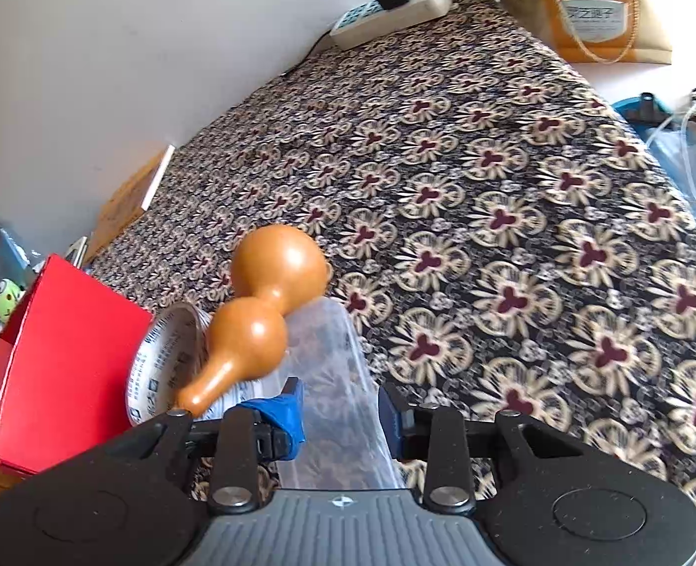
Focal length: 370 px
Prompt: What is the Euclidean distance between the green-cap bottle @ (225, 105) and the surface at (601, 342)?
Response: can't see any green-cap bottle

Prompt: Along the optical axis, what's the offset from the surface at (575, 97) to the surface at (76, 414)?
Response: roughly 3.1 cm

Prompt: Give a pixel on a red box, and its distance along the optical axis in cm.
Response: (61, 362), 23.5 cm

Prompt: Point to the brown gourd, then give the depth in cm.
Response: (264, 316), 16.5 cm

